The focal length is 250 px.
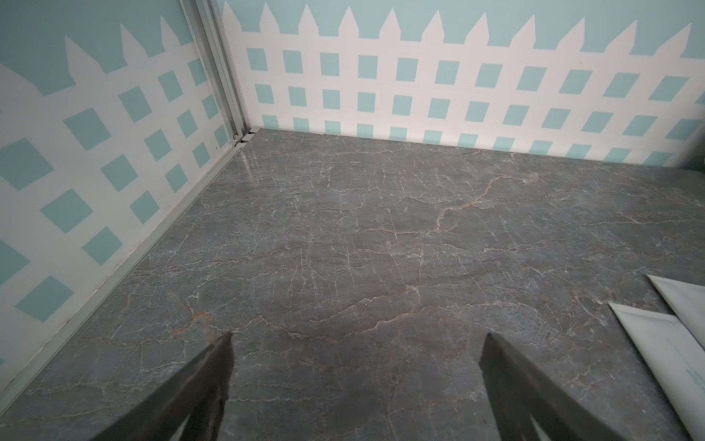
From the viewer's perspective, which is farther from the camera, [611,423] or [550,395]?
[611,423]

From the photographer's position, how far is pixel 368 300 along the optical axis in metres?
0.21

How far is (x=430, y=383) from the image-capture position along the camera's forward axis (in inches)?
6.79

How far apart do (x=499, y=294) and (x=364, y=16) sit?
365 millimetres

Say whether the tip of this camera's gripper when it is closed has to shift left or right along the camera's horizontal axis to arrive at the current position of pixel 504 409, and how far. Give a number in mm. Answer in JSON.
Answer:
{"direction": "right", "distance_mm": 51}

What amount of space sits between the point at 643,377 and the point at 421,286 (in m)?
0.16

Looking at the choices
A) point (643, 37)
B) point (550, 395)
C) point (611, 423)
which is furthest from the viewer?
point (643, 37)

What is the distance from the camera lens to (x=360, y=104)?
41.4cm

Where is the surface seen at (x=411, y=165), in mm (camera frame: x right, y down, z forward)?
(82, -66, 353)

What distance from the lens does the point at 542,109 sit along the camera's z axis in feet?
1.24

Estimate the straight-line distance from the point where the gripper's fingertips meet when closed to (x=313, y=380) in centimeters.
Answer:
10.1

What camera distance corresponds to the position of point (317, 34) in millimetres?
363

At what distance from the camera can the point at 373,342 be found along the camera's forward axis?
19.0 centimetres

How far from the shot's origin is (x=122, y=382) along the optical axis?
17.1 centimetres

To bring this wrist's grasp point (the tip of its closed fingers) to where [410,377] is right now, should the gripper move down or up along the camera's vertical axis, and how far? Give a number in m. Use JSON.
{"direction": "down", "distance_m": 0.057}

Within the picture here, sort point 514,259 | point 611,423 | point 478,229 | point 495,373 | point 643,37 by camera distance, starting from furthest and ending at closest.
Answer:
point 643,37, point 478,229, point 514,259, point 611,423, point 495,373

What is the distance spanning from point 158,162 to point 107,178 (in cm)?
6.4

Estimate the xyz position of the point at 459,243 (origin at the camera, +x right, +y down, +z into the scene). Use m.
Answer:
(0.110, 0.028, 0.257)

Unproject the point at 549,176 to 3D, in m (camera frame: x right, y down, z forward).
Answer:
(0.271, -0.049, 0.341)

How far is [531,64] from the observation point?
0.34m

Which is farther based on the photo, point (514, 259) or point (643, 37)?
point (643, 37)

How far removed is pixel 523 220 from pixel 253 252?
29.9cm

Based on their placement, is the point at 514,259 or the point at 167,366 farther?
the point at 514,259

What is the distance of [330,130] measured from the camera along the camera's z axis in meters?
0.45

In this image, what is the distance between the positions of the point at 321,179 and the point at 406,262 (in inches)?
6.21

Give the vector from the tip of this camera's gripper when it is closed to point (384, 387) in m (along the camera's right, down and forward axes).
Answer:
(0.021, 0.061, 0.075)

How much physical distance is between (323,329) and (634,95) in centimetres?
51.0
